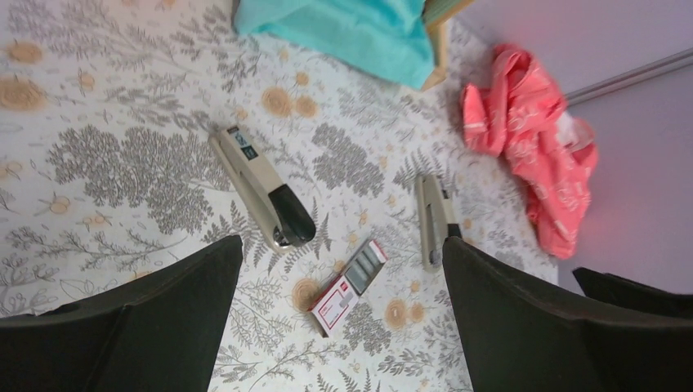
How far do I need to slide sideways to line up with the box located at [335, 302], in inches?
0.5 in left.
To get my fingers lined up with the stapler located at [278, 211], which way and how far do I move sideways, in inches?
2.7 in left.
Approach-axis distance from fingertips to the box located at [335, 302], please. [inches]
Approximately 3.6 in.
How much approach distance remains between the fingertips and the stapler located at [278, 211], in inches?
Approximately 5.4 in.
